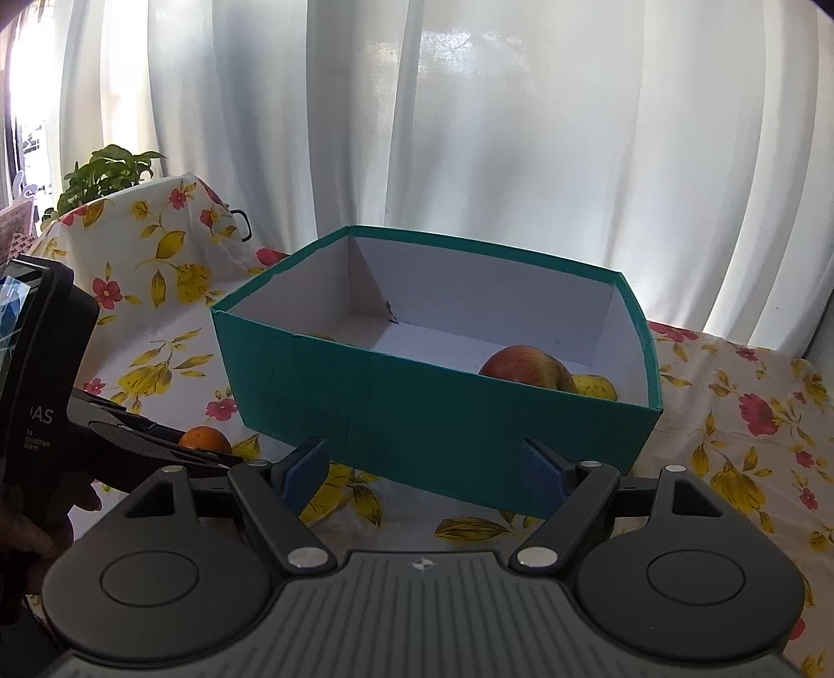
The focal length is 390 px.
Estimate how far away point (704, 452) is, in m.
0.279
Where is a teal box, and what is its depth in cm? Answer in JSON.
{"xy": [415, 309], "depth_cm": 42.3}
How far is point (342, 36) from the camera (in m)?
0.366
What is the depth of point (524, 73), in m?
0.363
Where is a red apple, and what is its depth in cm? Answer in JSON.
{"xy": [531, 365], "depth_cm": 21.3}
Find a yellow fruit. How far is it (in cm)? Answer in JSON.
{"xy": [589, 385], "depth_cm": 26.5}
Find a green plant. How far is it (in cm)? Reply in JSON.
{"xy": [111, 170], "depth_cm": 53.2}
